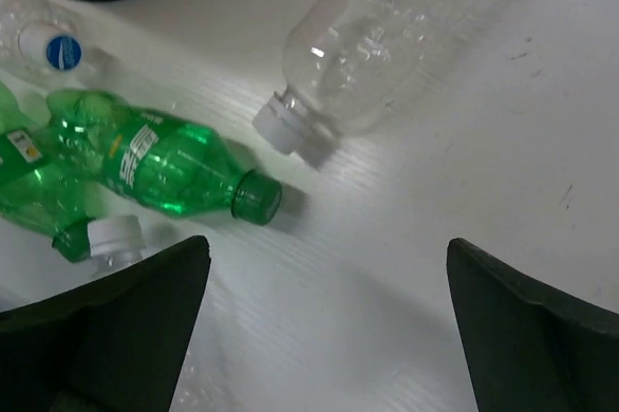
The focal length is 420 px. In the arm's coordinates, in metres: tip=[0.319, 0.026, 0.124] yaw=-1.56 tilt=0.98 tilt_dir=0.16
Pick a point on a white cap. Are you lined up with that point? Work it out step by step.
White cap: at (59, 51)
Going straight down, the gripper lands at: (373, 241)
Gap right in the picture ≈ -0.208 m
Gap up in the picture ≈ 0.127 m
Picture right, in the arm's axes = (cos(yaw), sin(yaw)) = (cos(-1.56), sin(-1.56)) = (0.011, -1.000)
Picture up, in the arm's axes = (-sin(yaw), cos(yaw)) = (1.000, 0.011)
Move = gap right * picture right + gap up * picture up = -0.208 * (0.011, -1.000) + 0.127 * (1.000, 0.011) = (0.125, 0.209) m
Target = tip + move = (0.319, 0.026) + (0.125, 0.209) = (0.444, 0.235) m
Length of the move = sqrt(0.125^2 + 0.209^2) = 0.244 m
Lined up (within 0.02 m)? 0.244 >= 0.02, so no
